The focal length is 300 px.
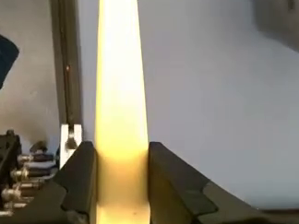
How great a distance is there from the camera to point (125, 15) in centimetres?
11.0

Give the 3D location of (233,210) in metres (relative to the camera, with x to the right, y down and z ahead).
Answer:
(0.016, 0.020, 0.065)

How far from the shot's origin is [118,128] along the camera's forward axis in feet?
0.314

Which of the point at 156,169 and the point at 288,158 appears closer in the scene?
the point at 156,169

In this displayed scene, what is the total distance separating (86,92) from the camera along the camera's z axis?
264 millimetres

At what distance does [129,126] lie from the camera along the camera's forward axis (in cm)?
9.6

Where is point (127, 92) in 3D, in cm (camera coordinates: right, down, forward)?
(-0.8, -0.6, 9.9)

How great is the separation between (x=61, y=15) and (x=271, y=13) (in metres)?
0.171

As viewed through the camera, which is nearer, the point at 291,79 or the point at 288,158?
the point at 291,79

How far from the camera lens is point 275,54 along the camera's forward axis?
0.277 metres

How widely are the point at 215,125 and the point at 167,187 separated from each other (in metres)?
0.222

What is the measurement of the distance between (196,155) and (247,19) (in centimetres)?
12.9

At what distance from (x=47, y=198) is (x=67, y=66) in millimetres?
205

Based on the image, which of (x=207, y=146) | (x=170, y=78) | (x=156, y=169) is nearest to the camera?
(x=156, y=169)

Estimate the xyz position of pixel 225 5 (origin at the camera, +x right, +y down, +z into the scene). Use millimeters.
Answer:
(59, -86, 254)

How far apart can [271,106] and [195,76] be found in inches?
3.10

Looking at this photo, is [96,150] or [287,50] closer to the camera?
[96,150]

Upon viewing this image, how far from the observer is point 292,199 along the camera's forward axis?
344 mm

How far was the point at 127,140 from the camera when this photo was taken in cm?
9.5

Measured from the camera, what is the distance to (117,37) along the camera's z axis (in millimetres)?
105

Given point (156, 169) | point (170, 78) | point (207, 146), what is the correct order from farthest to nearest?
point (207, 146)
point (170, 78)
point (156, 169)

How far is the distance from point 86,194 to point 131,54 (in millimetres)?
55

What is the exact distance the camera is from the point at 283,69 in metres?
0.284
